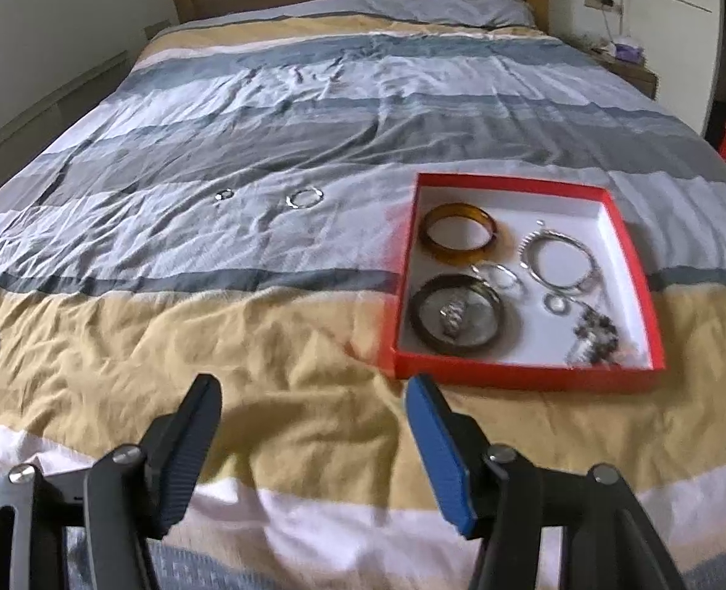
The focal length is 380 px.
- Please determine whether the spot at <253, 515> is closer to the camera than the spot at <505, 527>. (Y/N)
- N.
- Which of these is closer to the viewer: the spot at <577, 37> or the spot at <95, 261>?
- The spot at <95, 261>.
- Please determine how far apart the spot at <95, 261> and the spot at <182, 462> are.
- 41.4 cm.
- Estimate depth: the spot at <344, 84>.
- 69.0 cm.
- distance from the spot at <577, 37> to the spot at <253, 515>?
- 221.2 cm.
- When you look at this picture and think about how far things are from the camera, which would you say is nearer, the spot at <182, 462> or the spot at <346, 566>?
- The spot at <182, 462>.
